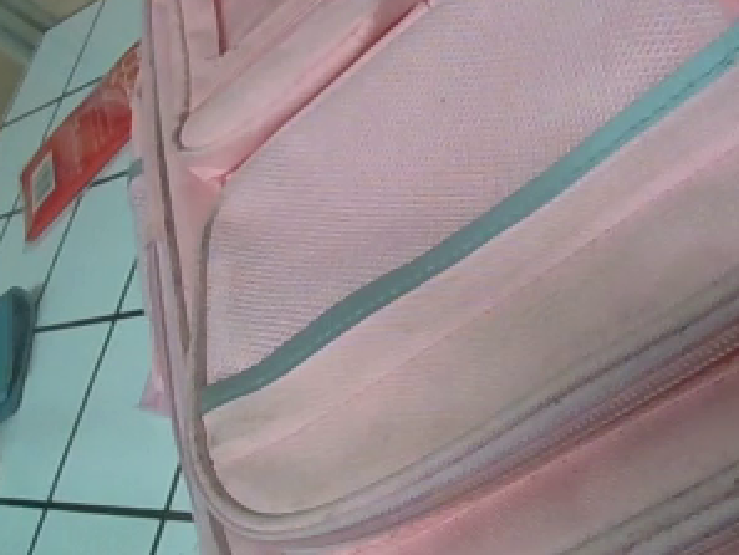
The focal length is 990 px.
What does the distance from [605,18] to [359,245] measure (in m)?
0.09

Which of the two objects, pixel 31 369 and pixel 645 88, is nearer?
pixel 645 88

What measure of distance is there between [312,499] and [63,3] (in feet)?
2.38

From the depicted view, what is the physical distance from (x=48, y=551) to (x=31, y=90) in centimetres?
44.7

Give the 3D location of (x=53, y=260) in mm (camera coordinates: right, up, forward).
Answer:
(-193, 11, 603)

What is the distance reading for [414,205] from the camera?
262 mm

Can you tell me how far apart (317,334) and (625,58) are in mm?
104

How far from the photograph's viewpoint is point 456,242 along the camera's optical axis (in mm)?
240

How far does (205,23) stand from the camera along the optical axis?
0.40 meters

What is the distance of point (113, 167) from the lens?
23.69 inches

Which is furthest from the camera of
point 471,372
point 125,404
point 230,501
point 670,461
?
point 125,404

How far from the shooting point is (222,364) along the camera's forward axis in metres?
0.28

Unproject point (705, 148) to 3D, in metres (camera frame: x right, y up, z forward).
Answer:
(0.066, 0.025, 0.192)

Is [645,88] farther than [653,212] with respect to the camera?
Yes

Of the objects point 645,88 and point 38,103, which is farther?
point 38,103

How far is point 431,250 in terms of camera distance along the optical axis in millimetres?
246

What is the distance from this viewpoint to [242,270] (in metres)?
0.30

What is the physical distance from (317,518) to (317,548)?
0.037ft

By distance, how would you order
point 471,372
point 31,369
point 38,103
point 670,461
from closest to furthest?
point 670,461
point 471,372
point 31,369
point 38,103

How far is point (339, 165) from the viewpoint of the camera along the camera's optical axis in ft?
0.95

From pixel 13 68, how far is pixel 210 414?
68.2 cm

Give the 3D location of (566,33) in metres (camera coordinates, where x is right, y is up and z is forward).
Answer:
(0.050, 0.062, 0.247)

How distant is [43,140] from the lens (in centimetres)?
71.7
